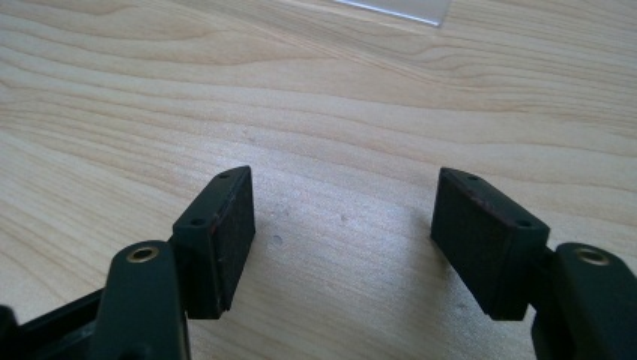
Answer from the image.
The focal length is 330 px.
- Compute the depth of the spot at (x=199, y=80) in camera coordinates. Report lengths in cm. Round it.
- 14cm
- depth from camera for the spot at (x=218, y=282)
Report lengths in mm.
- 68mm
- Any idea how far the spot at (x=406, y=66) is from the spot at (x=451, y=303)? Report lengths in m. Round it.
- 0.10m
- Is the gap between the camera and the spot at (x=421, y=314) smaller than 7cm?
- no
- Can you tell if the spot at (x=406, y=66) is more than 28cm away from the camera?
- no
